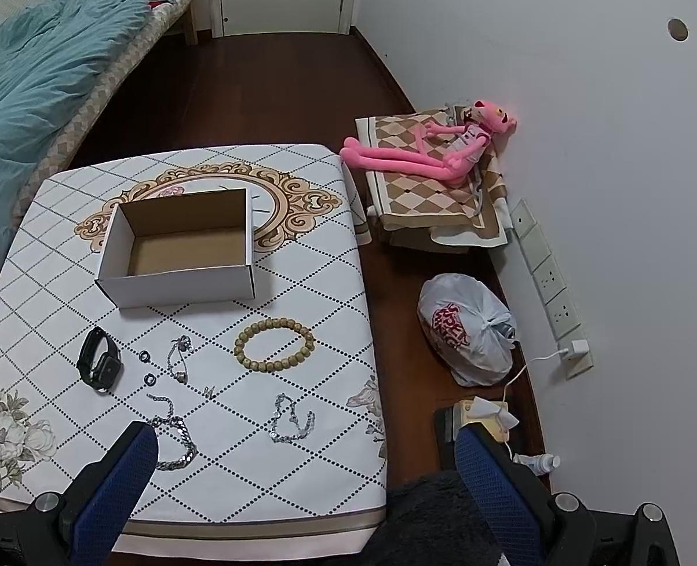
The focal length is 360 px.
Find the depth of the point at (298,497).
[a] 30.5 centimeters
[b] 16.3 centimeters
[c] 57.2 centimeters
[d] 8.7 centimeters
[a] 30.5 centimeters
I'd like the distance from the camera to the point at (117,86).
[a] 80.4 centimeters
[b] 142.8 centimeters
[a] 80.4 centimeters
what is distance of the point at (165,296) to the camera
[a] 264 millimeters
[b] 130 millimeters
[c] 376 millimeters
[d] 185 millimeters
[c] 376 millimeters
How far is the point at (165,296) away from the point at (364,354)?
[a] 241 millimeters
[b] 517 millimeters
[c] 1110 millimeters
[a] 241 millimeters
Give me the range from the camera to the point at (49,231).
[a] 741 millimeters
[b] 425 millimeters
[b] 425 millimeters
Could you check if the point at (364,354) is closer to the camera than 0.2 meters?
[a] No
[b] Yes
[a] No
